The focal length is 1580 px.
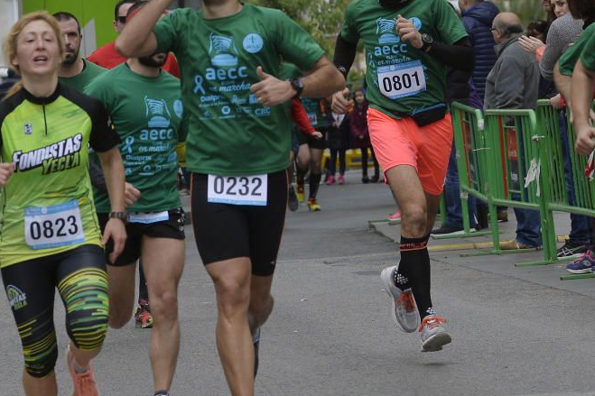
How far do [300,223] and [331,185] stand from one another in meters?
8.79

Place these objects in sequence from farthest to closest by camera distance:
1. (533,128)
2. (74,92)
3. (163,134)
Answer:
(533,128), (163,134), (74,92)

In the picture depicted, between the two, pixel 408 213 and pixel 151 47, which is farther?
pixel 408 213

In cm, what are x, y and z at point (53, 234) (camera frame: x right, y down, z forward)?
(-92, 14, 600)

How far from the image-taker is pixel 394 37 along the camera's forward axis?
850cm

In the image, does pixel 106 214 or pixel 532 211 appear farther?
pixel 532 211

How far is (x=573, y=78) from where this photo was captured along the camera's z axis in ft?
21.9

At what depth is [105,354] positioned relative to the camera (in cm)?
900

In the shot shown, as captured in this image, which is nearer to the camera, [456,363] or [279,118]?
[279,118]

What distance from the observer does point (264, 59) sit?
6.43 meters

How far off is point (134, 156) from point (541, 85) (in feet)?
21.5

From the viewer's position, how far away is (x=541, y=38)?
13.5 m

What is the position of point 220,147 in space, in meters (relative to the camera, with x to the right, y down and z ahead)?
(-0.31, -0.20, 6.37)

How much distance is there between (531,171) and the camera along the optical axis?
40.7ft

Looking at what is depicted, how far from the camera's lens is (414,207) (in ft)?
27.3

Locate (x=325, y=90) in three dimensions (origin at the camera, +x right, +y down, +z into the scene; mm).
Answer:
(114, -437, 6426)

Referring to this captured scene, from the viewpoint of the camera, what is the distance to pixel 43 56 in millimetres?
6095

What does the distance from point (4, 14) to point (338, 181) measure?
4027 centimetres

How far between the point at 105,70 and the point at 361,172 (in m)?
23.1

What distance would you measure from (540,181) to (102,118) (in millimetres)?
6431

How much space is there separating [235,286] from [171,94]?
188cm

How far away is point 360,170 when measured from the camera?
33.2 m

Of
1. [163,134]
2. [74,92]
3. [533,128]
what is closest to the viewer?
[74,92]
